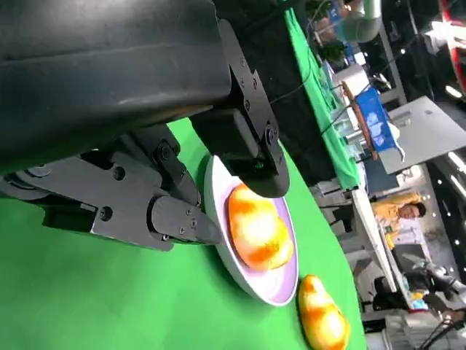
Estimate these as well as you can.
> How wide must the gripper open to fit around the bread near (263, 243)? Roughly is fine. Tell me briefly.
Around 0.06 m across.
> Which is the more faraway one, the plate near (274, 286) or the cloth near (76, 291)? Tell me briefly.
My answer is the plate.
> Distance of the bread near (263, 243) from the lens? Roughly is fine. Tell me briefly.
Estimated at 0.28 m.
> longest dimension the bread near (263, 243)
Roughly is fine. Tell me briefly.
around 0.09 m
